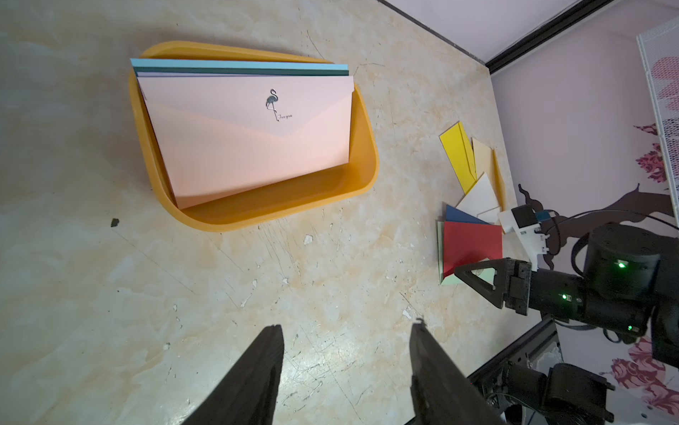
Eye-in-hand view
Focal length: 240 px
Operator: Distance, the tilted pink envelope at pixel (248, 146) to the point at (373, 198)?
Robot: 21.1 centimeters
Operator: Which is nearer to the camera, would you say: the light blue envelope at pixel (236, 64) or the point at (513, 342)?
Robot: the light blue envelope at pixel (236, 64)
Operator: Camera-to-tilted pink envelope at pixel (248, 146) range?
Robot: 25.0 centimeters
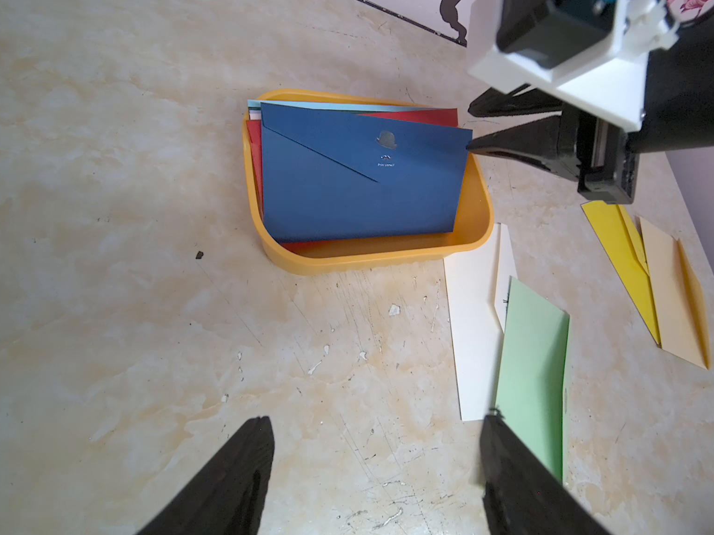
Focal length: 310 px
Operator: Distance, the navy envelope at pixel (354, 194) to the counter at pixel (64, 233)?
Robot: 23.4 centimeters
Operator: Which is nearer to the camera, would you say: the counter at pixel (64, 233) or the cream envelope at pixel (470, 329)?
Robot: the counter
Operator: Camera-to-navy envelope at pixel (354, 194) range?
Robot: 29.2 centimeters
